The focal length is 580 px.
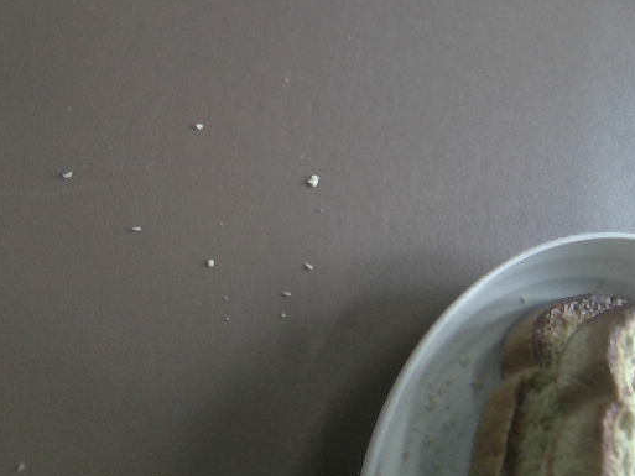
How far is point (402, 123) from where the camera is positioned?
0.668ft

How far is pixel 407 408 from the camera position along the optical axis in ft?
0.569

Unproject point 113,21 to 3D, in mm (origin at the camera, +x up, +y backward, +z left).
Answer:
(68, -179, 64)

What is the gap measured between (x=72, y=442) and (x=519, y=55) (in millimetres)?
207

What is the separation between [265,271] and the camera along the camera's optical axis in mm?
175

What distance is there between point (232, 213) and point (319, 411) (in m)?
0.065

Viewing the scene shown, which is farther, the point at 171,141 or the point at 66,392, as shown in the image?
the point at 171,141

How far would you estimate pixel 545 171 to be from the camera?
0.718 feet

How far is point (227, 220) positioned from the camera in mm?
175

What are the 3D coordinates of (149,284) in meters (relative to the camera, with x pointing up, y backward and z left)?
(-0.013, -0.164, 0.048)

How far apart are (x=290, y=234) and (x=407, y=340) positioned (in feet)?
0.166

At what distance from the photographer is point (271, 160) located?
185 mm

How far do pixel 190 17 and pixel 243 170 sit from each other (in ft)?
0.179

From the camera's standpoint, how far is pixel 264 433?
0.538 ft

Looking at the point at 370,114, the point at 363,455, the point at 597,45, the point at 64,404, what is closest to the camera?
the point at 64,404

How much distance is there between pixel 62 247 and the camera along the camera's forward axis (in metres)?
0.159

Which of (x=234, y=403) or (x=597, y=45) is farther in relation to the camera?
(x=597, y=45)

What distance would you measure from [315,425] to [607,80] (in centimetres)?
18.6

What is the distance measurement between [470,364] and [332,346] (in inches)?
1.74

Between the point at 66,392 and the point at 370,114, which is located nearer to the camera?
the point at 66,392

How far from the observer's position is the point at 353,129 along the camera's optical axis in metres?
0.197

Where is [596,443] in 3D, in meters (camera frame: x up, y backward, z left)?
(-0.048, -0.136, -0.065)

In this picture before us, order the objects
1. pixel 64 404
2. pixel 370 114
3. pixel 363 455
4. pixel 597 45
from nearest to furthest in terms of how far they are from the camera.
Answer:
pixel 64 404, pixel 363 455, pixel 370 114, pixel 597 45
